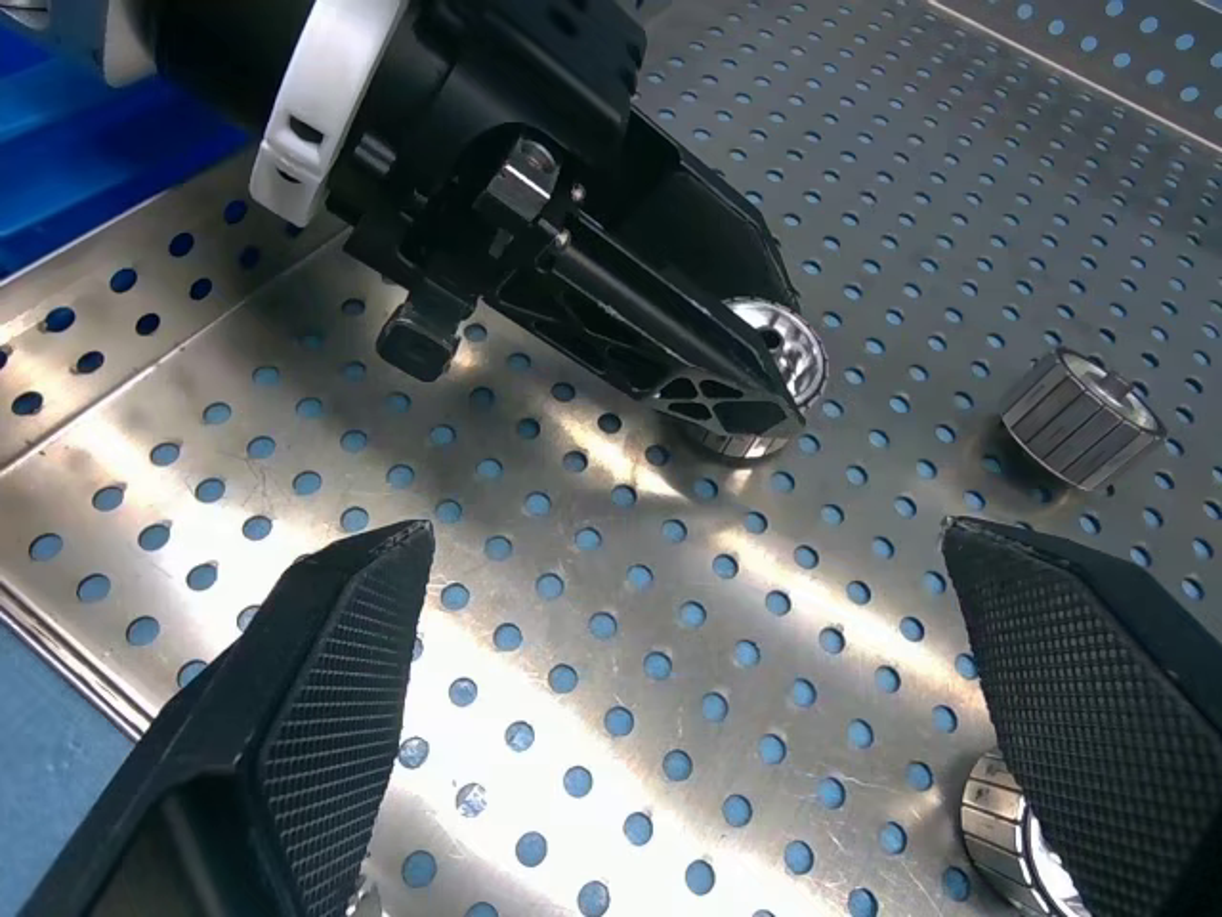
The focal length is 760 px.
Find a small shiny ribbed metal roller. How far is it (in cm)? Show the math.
Position in the image: (1079, 419)
Edge pixels: (1031, 370), (1126, 465)
Apparent size = sqrt((1126 - 1031)^2 + (465 - 370)^2) = 134 px
True size ≈ 3.4 cm
Distance = focal length * true size / apparent size = 760 * 3.4 / 134 = 19.3 cm
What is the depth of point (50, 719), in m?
0.150
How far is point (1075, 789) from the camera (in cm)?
7.3
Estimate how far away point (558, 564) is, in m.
0.183
